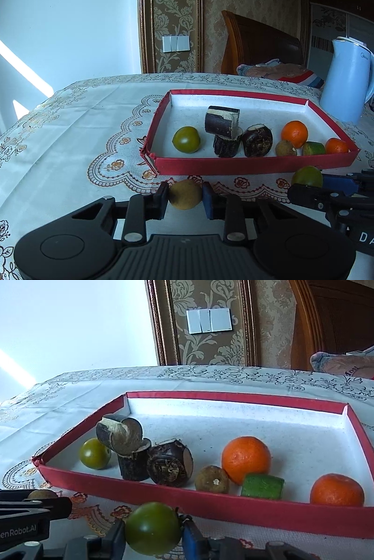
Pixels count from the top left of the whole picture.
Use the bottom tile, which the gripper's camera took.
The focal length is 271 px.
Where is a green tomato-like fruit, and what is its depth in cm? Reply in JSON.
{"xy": [152, 528], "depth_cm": 13.1}
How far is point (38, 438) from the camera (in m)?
0.395
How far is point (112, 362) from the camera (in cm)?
94.3
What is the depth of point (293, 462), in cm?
24.3
